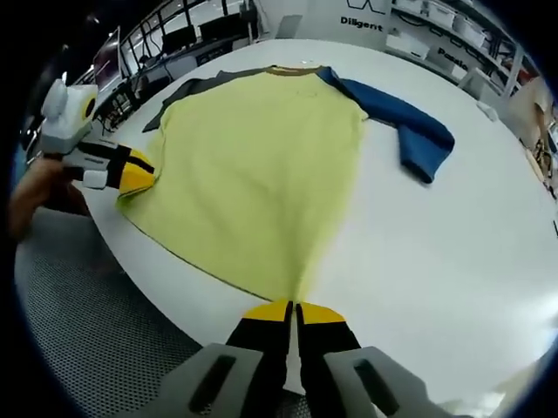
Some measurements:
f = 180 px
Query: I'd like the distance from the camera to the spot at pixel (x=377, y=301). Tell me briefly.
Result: The spot at pixel (x=377, y=301) appears at a camera distance of 11.9 centimetres.
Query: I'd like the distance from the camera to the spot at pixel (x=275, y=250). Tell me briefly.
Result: The spot at pixel (x=275, y=250) appears at a camera distance of 14.2 centimetres.
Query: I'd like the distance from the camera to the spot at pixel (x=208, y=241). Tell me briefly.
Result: The spot at pixel (x=208, y=241) appears at a camera distance of 14.8 centimetres.
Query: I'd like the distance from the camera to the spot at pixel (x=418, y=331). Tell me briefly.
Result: The spot at pixel (x=418, y=331) appears at a camera distance of 10.2 centimetres.
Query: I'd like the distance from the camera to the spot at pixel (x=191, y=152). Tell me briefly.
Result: The spot at pixel (x=191, y=152) appears at a camera distance of 20.4 centimetres.
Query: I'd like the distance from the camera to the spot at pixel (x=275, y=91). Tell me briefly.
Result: The spot at pixel (x=275, y=91) appears at a camera distance of 26.4 centimetres.
